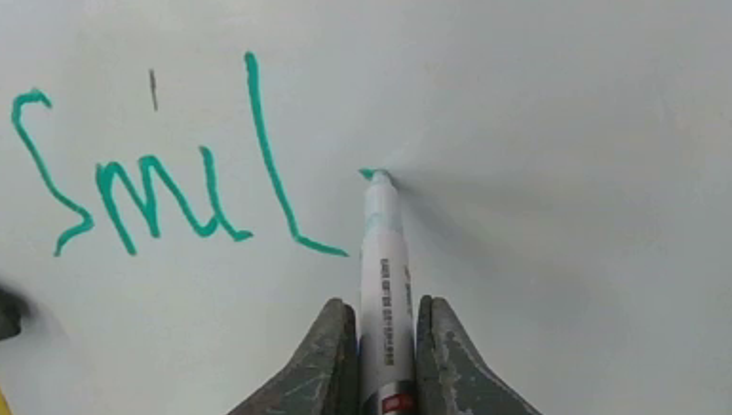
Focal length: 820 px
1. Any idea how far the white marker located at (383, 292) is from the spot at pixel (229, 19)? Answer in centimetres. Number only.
8.6
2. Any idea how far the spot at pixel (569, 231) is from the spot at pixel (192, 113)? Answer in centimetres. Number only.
9.8
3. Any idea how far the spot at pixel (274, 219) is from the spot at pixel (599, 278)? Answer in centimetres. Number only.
8.6
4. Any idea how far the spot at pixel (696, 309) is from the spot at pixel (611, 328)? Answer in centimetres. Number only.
2.2
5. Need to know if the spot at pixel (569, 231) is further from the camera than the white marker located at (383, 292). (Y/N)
Y
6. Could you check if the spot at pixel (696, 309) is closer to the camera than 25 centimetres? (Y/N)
Y
